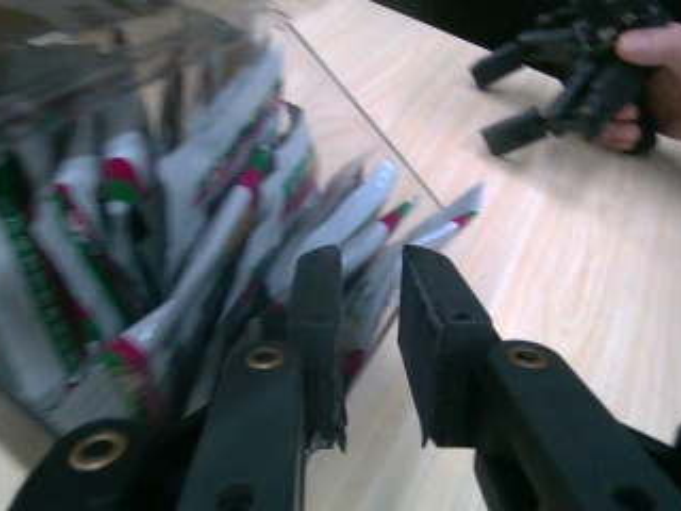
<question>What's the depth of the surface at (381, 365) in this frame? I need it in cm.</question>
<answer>approx. 21.0 centimetres</answer>
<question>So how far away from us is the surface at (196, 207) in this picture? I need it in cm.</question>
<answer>approx. 10.5 centimetres</answer>
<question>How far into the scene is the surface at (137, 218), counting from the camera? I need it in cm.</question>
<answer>approx. 10.5 centimetres</answer>
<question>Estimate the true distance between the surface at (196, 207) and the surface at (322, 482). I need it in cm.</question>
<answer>approx. 12.1 centimetres</answer>
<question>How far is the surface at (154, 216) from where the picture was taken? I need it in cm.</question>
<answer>approx. 10.6 centimetres</answer>
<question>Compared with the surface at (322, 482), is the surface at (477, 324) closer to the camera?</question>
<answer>yes</answer>
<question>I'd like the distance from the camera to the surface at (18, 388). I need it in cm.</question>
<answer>approx. 11.5 centimetres</answer>
